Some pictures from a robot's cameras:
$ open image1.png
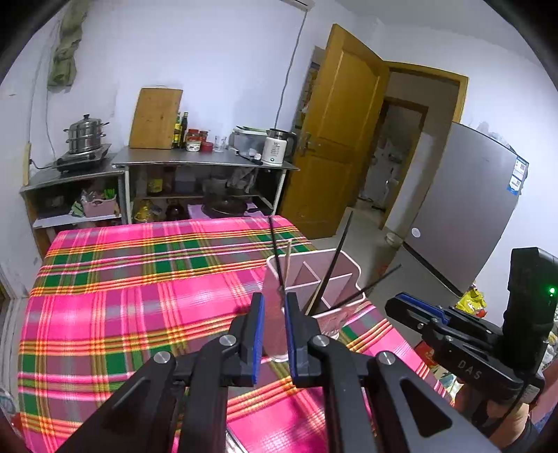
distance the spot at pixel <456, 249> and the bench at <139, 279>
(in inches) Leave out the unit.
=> 49.3
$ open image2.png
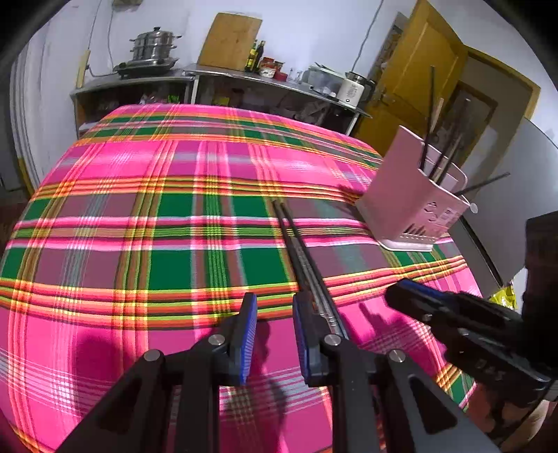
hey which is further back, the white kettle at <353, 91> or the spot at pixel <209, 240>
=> white kettle at <353, 91>
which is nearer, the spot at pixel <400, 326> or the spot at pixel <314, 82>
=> spot at pixel <400, 326>
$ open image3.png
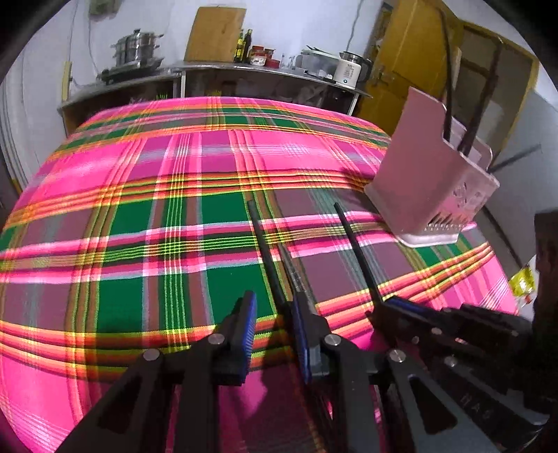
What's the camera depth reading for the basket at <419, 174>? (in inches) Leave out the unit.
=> 6.4
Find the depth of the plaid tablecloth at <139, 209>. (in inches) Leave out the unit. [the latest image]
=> 6.0
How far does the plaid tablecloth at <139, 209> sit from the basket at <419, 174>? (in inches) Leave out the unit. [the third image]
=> 9.9
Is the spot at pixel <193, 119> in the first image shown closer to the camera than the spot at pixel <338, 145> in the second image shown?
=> No
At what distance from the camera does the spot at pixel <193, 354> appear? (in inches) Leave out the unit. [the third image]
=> 2.7
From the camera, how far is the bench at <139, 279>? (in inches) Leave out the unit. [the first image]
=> 14.2
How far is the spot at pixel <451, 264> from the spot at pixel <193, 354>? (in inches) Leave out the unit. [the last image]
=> 10.7
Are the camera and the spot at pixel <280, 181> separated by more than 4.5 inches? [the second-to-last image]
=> Yes
